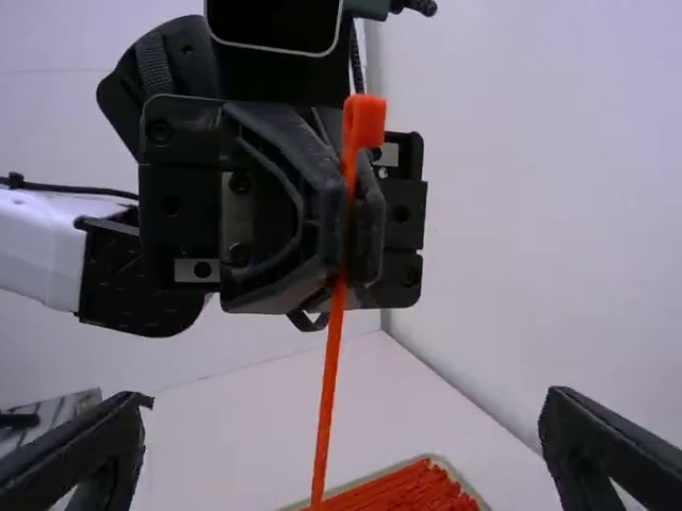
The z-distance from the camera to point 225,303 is 131mm.
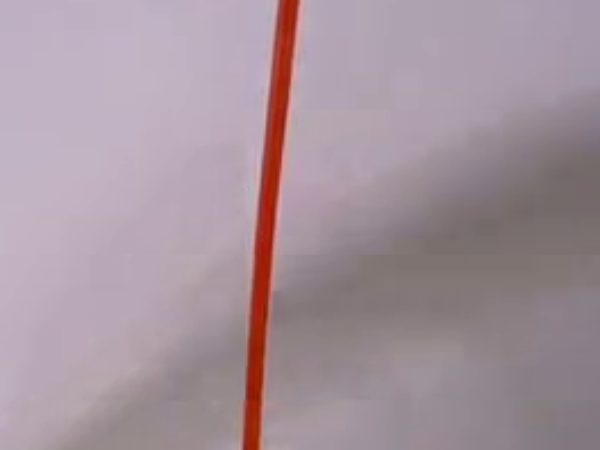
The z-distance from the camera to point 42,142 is 229mm.
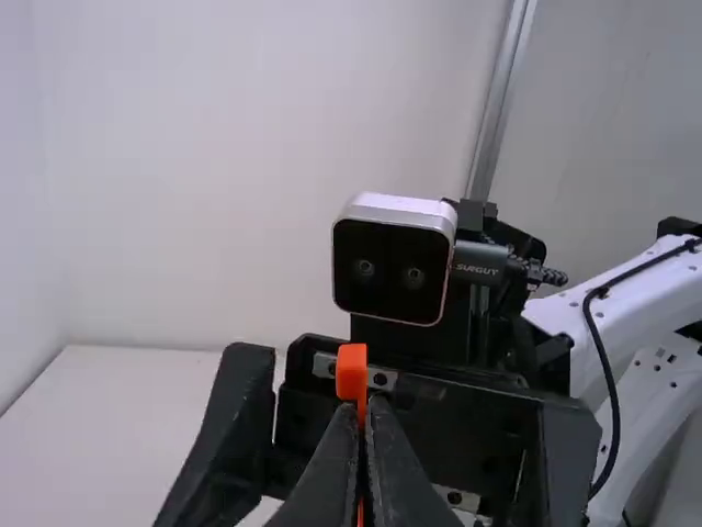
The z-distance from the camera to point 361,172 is 842mm.
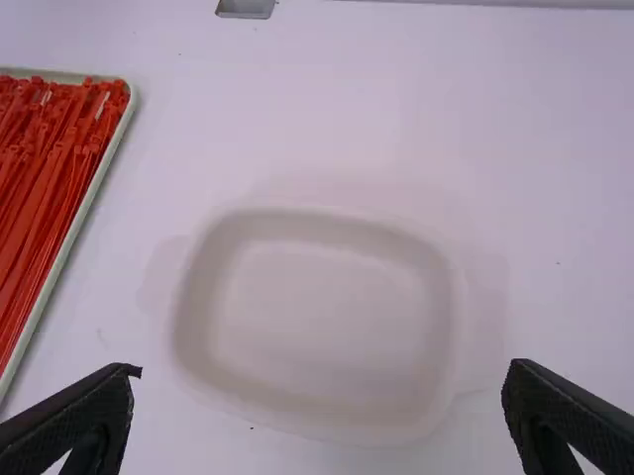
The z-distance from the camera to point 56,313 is 313mm.
